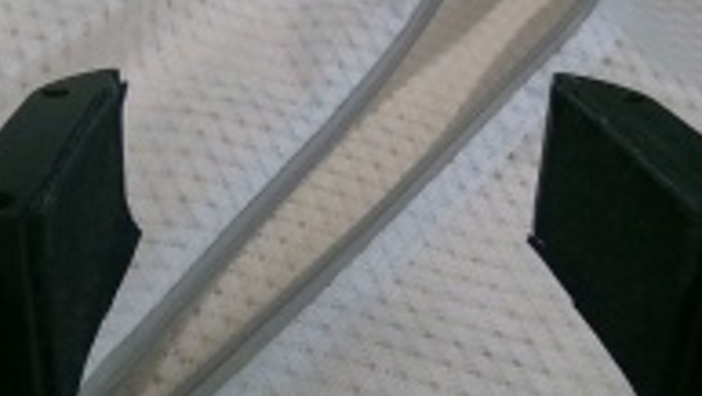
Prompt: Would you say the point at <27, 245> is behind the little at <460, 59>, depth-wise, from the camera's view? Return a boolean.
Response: false

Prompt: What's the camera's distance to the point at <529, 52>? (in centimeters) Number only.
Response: 23.8

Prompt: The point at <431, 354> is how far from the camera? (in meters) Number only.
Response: 0.185

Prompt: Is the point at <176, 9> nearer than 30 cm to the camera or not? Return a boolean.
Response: true

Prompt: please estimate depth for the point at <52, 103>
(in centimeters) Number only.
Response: 9.4

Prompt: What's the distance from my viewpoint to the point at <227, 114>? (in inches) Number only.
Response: 7.9

